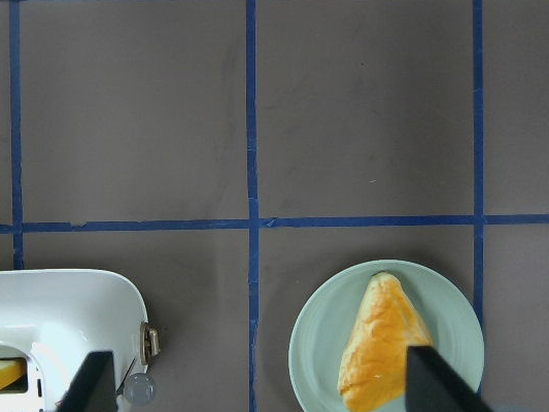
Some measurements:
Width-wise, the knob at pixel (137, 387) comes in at two centimetres.
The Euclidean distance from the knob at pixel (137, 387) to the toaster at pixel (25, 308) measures ten centimetres.
